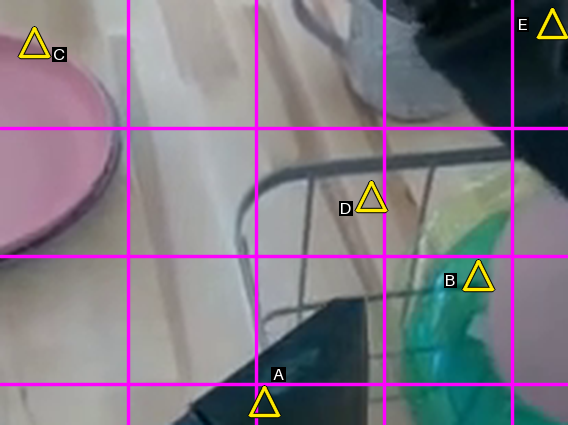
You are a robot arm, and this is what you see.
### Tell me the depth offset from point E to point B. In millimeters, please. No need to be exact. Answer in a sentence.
The distance from the camera to point B exceeds that to point E by 86 mm.

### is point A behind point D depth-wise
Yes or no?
No.

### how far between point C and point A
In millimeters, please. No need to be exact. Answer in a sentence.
Measured point to point, point C and point A are 592 mm apart.

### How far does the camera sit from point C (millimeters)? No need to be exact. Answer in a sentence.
Relative to the camera, point C sits at a depth of 632 mm.

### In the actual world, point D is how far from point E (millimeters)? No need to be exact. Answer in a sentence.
The estimated distance from point E to point D is 279 mm.

